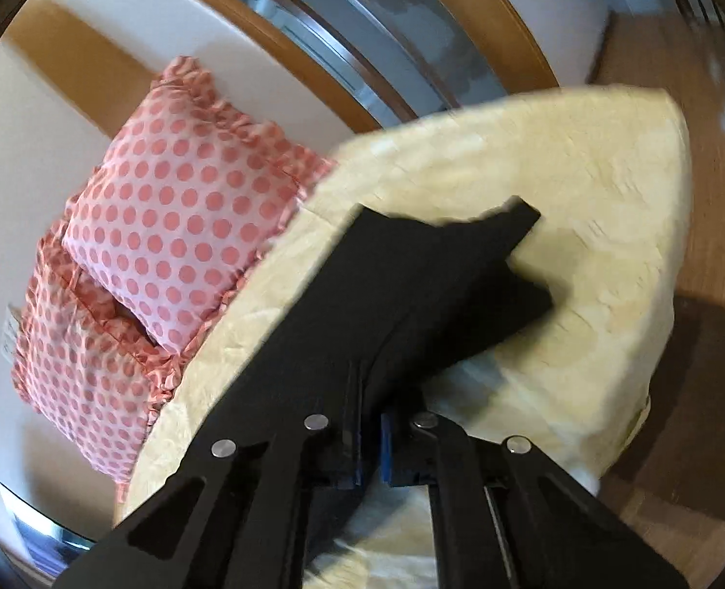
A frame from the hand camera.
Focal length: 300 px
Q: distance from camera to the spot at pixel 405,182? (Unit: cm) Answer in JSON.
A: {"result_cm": 23.0}
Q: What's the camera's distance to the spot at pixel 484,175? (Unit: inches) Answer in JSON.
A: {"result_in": 6.5}
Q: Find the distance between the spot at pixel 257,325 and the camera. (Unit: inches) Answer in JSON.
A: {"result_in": 11.2}
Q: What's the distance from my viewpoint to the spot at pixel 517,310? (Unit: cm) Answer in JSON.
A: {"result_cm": 10.3}
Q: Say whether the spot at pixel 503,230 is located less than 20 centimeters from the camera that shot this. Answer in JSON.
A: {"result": true}
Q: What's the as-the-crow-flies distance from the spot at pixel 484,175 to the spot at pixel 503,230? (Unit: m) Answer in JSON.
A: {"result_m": 0.079}
